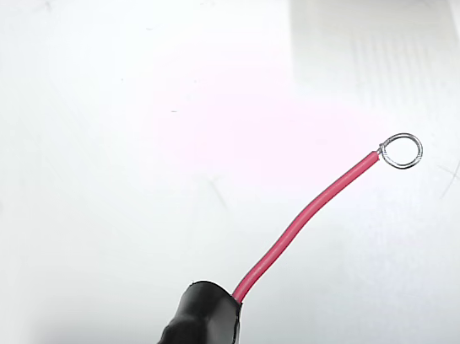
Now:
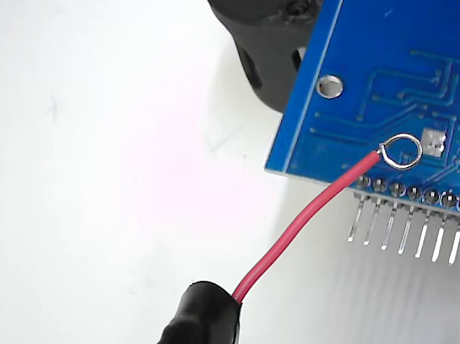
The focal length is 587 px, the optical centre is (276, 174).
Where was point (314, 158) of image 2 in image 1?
out of view
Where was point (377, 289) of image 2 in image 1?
[384, 48]
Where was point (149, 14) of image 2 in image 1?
out of view
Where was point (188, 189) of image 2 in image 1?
[201, 16]
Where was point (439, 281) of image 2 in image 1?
[427, 36]
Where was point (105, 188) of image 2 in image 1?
[120, 35]
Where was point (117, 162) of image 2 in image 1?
[127, 16]
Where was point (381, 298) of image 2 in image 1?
[390, 53]
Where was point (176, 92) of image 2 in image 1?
out of view
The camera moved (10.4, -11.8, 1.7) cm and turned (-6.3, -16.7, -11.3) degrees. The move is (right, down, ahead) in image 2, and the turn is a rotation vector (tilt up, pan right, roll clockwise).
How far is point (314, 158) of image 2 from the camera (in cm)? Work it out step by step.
Match in image 1: out of view, so can't triangulate
Depth by eye ≈ 17.0 cm
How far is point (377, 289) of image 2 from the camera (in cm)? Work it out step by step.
Match in image 1: (384, 48)
Lens distortion: too large to triangulate
Depth by eye ≈ 22.6 cm
